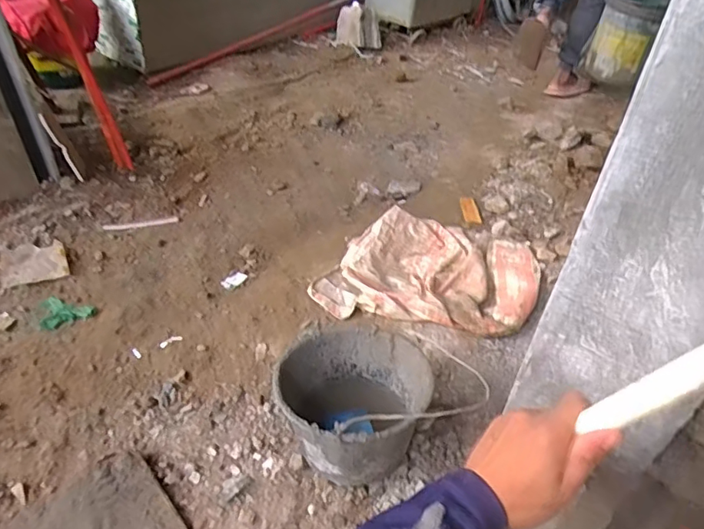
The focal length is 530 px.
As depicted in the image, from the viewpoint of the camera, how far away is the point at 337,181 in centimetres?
159.0

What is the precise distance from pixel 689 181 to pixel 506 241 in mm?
1043

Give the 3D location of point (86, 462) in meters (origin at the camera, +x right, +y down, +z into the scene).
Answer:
(-0.464, 0.346, 0.928)

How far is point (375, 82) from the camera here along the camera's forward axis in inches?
82.09

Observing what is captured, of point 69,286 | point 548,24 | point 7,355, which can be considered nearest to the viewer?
point 7,355

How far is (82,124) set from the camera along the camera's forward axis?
5.561ft

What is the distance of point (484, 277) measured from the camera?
1221 millimetres

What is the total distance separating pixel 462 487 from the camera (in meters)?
0.401

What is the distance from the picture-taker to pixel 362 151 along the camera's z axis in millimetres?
1729

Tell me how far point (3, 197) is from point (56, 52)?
610 millimetres

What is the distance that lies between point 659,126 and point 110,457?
94.0 centimetres

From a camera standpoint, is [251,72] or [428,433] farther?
[251,72]

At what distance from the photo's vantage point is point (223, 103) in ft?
6.128

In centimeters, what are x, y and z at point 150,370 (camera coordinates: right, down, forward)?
(-41.0, 21.5, 107.9)

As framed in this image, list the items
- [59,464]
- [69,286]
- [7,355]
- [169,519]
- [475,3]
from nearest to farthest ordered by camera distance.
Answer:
[169,519] → [59,464] → [7,355] → [69,286] → [475,3]

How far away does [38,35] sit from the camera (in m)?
1.593

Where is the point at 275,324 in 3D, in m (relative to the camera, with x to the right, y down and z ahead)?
(-0.170, 0.134, 1.176)

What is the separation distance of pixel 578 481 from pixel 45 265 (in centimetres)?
125.2

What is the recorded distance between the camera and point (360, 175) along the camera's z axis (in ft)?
5.288

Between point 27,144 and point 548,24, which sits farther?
point 548,24

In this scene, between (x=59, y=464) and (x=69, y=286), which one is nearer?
(x=59, y=464)

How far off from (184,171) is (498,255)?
94.5 cm

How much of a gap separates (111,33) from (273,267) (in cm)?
124.1
